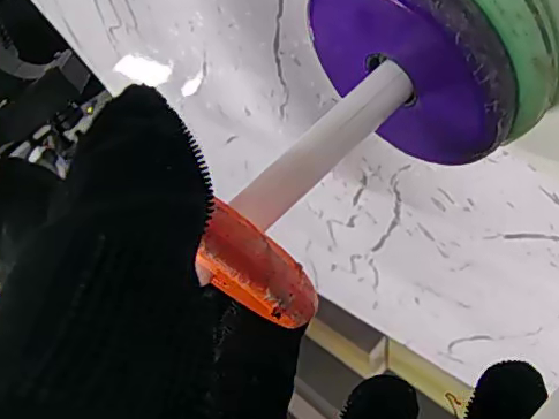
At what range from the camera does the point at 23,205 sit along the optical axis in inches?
12.83

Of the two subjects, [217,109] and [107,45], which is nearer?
[217,109]

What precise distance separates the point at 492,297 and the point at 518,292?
33 millimetres

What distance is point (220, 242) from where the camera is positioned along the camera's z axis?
0.121 metres

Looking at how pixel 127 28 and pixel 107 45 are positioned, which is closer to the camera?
pixel 127 28

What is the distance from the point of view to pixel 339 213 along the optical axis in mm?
460

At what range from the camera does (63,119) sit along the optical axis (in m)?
0.325

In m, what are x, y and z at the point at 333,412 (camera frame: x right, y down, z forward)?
(0.076, 0.281, 0.848)

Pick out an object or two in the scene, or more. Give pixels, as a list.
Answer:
- purple ring [409,68]

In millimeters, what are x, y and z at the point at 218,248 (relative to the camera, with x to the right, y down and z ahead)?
(-11, 8, 121)

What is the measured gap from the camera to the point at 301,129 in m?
0.390

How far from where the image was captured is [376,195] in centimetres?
37.6

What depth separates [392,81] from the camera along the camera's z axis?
0.140 m

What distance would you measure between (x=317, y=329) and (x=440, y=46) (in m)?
0.839

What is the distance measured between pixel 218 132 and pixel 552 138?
0.419 m

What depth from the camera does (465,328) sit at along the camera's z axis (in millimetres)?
428

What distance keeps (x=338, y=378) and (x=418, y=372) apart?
5.60 inches
